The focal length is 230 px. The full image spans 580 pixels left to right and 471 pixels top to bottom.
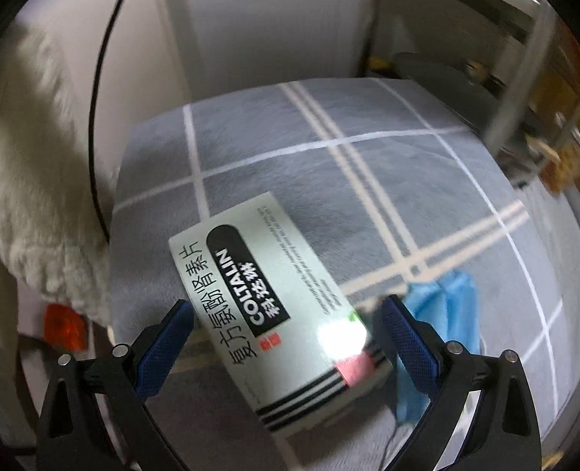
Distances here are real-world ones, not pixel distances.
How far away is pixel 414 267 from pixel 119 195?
0.236 metres

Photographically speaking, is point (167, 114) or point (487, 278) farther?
point (167, 114)

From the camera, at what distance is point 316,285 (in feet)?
0.376

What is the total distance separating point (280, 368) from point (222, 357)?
0.028 m

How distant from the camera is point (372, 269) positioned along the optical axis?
0.139 m

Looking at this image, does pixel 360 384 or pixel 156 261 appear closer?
pixel 360 384

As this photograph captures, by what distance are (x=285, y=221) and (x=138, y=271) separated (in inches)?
4.11

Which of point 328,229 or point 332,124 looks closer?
point 328,229

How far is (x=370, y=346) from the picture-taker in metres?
0.101

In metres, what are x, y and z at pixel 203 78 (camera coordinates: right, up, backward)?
(-0.189, 0.346, -0.403)

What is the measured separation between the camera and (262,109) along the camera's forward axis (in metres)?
0.203

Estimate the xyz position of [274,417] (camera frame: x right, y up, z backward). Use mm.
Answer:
(-7, -87, -86)

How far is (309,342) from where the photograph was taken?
0.102 meters

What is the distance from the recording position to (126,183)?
0.544 feet

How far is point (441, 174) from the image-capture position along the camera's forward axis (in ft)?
0.573

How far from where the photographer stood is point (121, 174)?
17.1cm

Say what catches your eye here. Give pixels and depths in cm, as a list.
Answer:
- white medicine box (273,311): 10.8 cm
- blue mask (451,303): 10.3 cm
- grey checked mat (326,128): 19.1 cm

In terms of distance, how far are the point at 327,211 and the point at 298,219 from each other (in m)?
0.020
